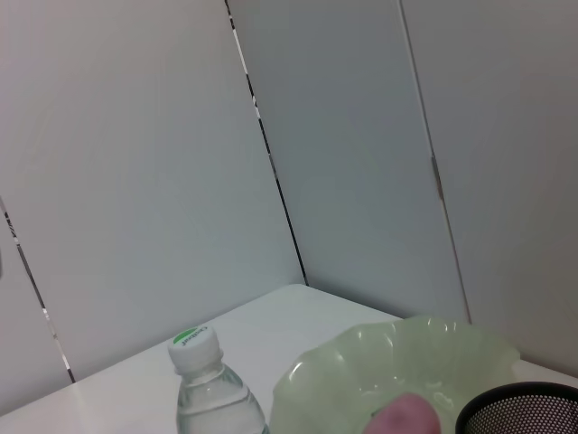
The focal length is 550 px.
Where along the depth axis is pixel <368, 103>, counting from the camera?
about 63.1 centimeters
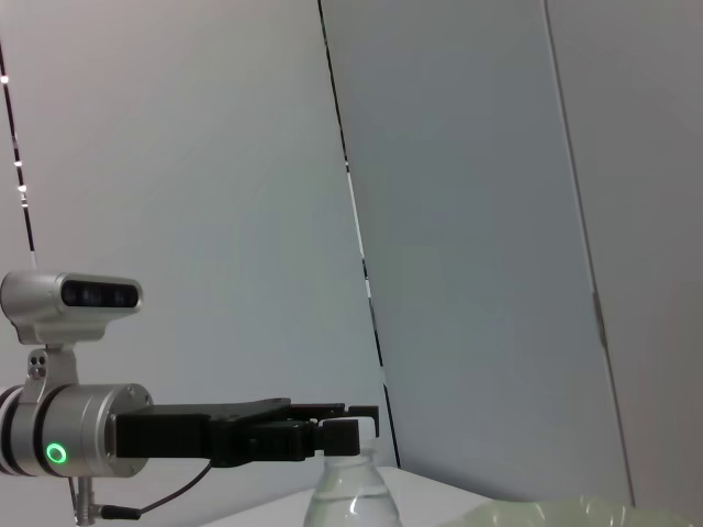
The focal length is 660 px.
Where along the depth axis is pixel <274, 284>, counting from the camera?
about 86.1 centimeters
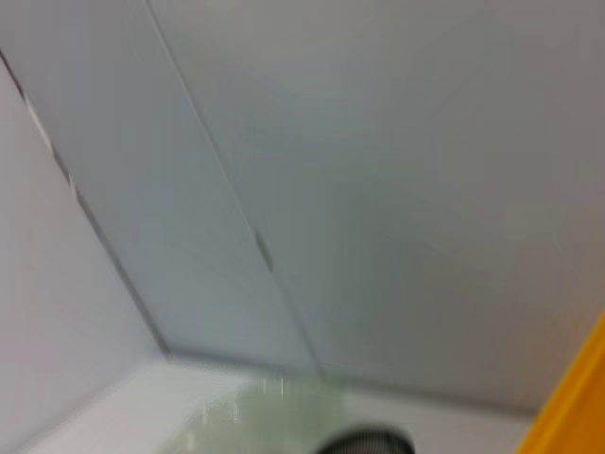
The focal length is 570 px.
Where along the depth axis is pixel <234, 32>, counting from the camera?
about 52.2 centimeters
